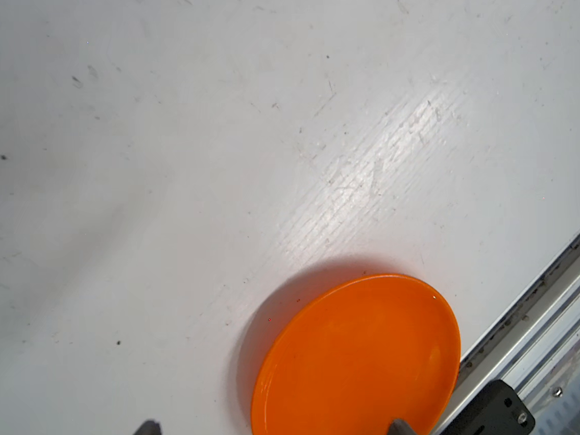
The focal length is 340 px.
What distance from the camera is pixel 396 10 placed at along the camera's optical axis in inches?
7.52

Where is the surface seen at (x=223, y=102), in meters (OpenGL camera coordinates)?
(-0.033, 0.052, -0.172)

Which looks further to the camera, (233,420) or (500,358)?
(500,358)

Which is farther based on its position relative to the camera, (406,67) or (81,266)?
(406,67)

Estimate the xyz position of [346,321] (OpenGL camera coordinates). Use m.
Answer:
(0.036, -0.063, -0.221)

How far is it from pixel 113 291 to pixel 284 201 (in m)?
0.101

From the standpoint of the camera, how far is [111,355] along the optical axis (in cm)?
17.9

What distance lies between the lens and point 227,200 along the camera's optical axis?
18.3 centimetres

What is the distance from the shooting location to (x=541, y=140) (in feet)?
0.810

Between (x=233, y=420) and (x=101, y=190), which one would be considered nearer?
(x=101, y=190)

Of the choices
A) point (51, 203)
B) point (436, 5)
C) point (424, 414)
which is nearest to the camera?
point (51, 203)

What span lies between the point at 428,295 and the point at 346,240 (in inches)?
2.50

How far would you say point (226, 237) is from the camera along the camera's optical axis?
18.7 centimetres

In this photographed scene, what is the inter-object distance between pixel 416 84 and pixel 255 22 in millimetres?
97

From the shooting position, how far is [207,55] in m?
0.165

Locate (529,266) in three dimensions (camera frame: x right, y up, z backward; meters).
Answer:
(0.184, -0.036, -0.274)

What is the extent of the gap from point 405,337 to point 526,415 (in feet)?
0.560

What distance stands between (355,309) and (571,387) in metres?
0.256

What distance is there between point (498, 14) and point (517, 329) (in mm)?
223

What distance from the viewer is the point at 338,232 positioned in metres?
0.209

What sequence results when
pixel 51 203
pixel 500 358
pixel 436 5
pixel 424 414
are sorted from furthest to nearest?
pixel 500 358
pixel 424 414
pixel 436 5
pixel 51 203

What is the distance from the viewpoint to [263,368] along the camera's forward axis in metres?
0.193

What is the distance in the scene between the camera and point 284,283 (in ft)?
0.673
